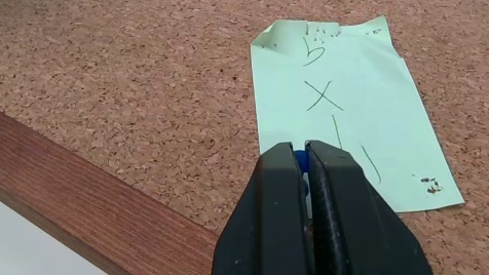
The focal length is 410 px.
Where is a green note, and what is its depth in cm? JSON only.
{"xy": [351, 113], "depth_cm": 12.6}
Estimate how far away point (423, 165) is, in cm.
11.3
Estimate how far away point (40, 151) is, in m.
0.114
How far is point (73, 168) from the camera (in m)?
0.110
